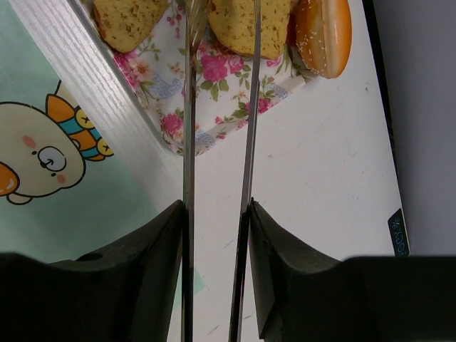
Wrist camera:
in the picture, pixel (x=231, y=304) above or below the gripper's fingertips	Below.
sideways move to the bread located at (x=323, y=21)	0.08 m to the right.
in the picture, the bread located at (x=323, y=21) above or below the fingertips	Above.
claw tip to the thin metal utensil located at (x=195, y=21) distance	0.16 m.
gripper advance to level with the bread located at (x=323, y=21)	0.16 m.
